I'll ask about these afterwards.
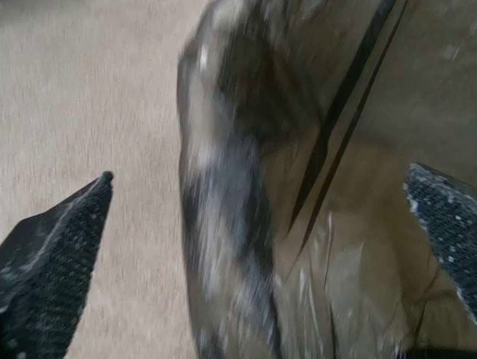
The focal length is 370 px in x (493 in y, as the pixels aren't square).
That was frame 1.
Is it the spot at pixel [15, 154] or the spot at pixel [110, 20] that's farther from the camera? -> the spot at pixel [110, 20]
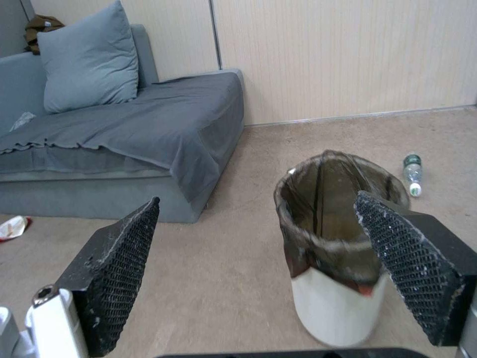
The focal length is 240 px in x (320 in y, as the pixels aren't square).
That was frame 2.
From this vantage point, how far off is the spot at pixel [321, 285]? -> ~41.3 cm
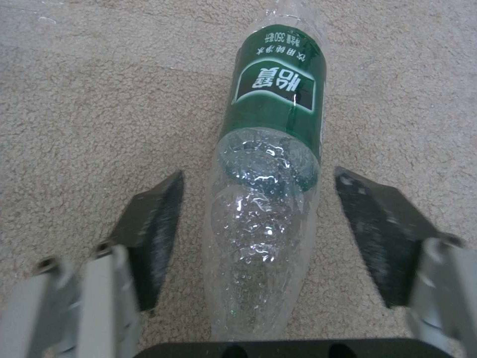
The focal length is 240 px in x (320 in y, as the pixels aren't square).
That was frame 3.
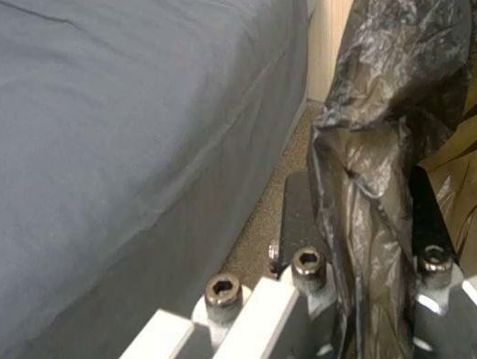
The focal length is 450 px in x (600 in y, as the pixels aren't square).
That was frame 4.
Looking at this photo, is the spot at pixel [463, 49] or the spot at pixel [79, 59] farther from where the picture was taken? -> the spot at pixel [79, 59]
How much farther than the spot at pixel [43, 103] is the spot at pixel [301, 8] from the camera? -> ~21.6 cm
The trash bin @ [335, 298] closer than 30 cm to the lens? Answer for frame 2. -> no
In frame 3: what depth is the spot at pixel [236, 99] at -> ~13.5 cm
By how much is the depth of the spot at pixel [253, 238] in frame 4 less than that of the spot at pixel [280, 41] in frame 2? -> 51.3 cm
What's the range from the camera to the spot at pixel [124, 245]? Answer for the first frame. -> ~34.2 cm
